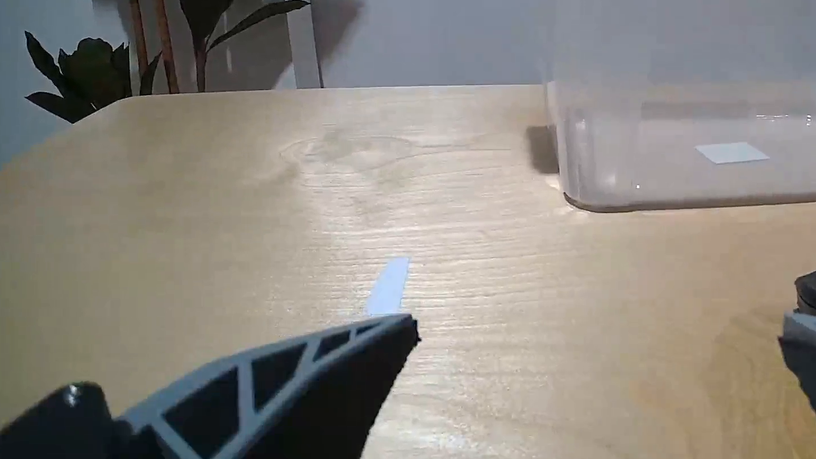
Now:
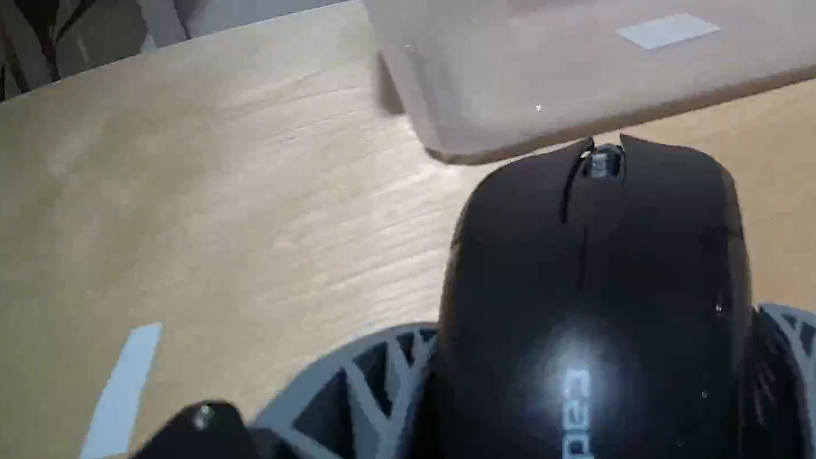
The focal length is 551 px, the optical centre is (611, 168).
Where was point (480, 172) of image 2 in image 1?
[602, 218]
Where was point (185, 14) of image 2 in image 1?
[323, 52]
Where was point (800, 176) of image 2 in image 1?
[795, 254]
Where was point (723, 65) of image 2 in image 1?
[762, 181]
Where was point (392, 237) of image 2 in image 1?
[547, 241]
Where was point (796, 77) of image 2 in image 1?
[811, 198]
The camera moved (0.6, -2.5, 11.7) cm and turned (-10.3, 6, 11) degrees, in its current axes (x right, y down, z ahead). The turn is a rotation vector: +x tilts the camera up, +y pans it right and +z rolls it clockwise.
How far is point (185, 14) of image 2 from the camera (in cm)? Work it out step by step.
In image 1: (323, 52)
Lens distortion: too large to triangulate
Estimated depth ≈ 118.0 cm
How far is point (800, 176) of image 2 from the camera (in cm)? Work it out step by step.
In image 1: (795, 254)
Lens distortion: small
Without the rotation = (795, 254) rotated by (10.3, -6, -11) degrees = (735, 124)
Shift in x = 735 − 800 = -65 px
Pixels from centre = 735 − 611 = 124 px
Depth = (focal length × move right − pixels from centre × move ahead) / shift = (551 × 0.6 − 124 × 11.7) / (-65) = (330.6 − 1450.8) / (-65) = -1120.2 / (-65) = 17.2 cm
